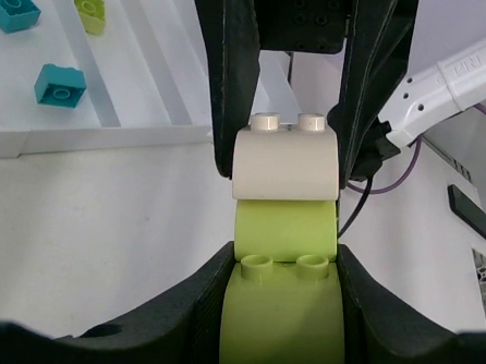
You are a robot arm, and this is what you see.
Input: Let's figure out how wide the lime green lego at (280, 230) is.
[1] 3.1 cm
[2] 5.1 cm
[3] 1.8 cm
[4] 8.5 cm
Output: [3]
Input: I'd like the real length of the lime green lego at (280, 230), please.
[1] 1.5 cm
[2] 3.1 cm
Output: [2]
